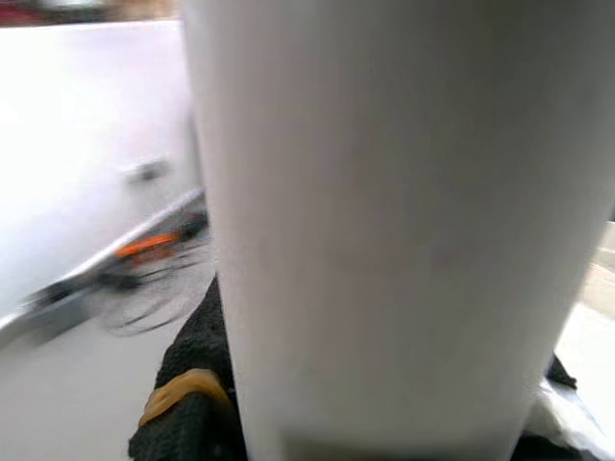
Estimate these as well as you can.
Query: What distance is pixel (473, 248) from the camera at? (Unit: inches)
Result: Approx. 2.3 in.
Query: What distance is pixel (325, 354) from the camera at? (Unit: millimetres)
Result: Approx. 73 mm.
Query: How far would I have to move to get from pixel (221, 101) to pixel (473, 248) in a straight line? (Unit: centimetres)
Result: Approx. 4.7 cm.
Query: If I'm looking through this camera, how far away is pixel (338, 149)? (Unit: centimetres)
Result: Approx. 5.9 cm.
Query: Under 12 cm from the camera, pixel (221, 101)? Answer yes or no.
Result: Yes.
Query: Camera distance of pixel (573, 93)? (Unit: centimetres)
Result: Approx. 5.3 cm.
